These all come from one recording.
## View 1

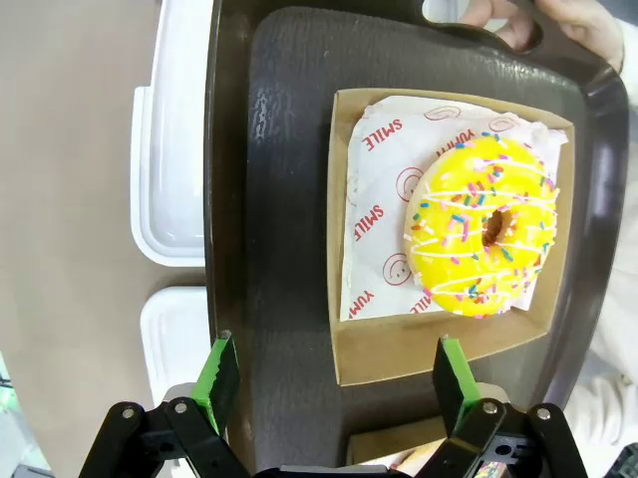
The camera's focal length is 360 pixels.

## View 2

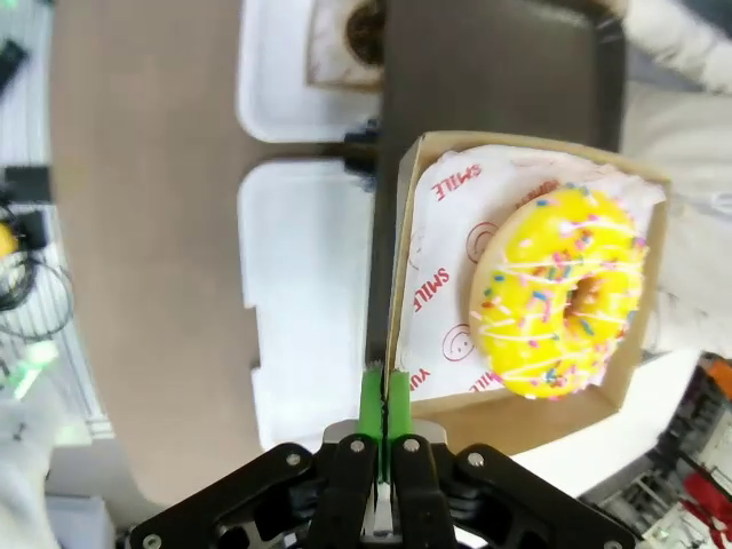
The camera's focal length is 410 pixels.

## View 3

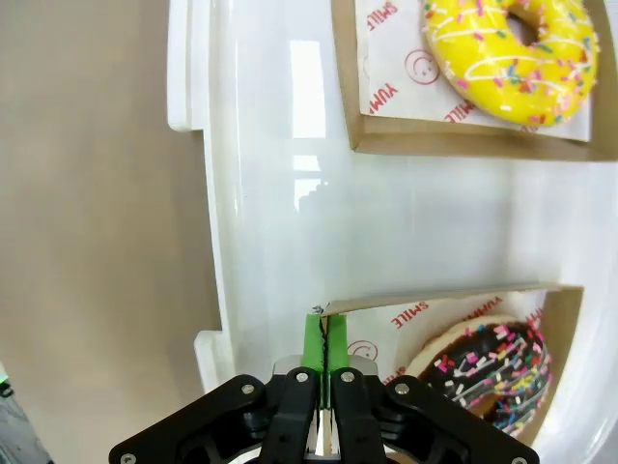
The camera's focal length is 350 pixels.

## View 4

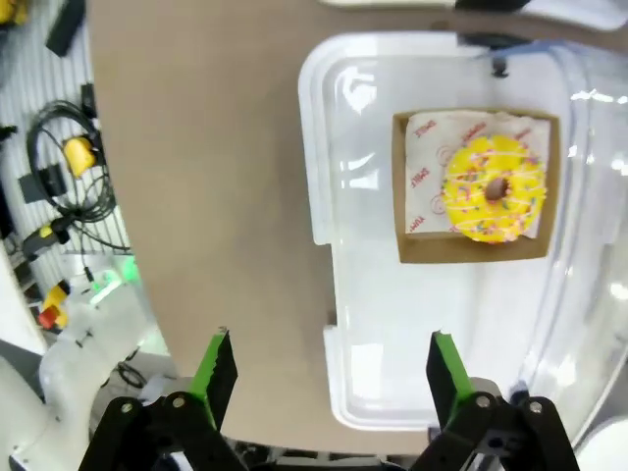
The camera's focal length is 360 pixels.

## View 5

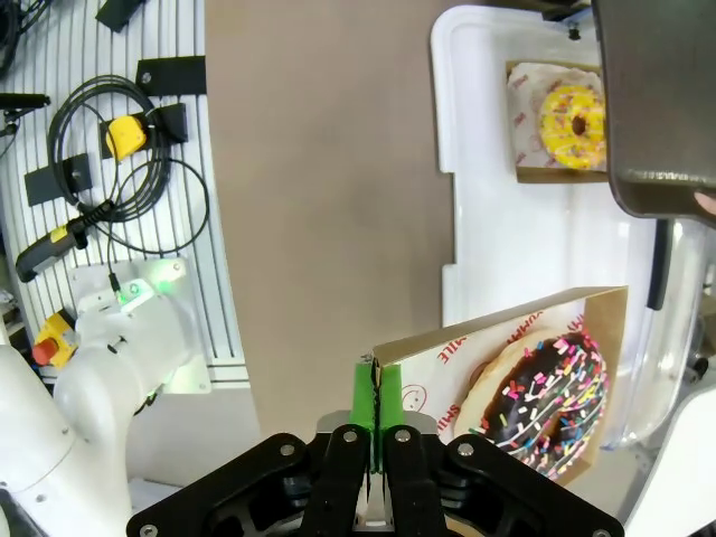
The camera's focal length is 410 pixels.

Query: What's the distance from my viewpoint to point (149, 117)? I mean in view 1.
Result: 0.309m from the camera.
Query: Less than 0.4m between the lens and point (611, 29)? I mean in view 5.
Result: yes
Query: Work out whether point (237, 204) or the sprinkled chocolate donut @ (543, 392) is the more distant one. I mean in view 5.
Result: Farther: point (237, 204)
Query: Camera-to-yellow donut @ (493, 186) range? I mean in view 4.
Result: Depth: 0.273m.
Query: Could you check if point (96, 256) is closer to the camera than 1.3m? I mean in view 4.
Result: yes
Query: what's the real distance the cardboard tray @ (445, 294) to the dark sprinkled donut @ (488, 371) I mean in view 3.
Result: roughly 0.046m
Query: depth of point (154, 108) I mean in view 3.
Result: About 0.165m from the camera.
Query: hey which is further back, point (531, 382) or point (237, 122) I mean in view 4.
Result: Looks like point (531, 382).
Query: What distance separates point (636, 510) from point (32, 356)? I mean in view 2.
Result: Approximately 4.451m.
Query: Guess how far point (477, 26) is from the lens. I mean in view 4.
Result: 0.235m, roughly.
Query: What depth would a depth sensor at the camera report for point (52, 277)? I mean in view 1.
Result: 0.343m.
